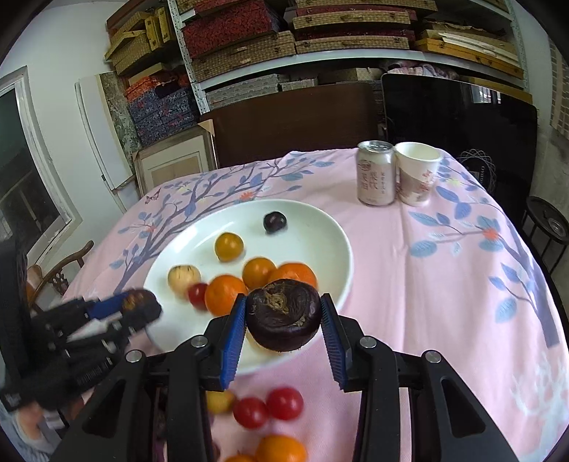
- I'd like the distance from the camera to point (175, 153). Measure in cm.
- It's roughly 114.8 cm from the lens.
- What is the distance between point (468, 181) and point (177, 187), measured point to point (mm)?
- It comes to 687 mm.
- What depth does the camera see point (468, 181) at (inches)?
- It's about 12.2 in away.
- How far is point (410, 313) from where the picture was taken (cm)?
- Approximately 18.2 cm.
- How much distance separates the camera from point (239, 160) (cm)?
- Point (239, 160) sits about 115.2 cm away.
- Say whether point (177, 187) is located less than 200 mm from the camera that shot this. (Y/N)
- N.
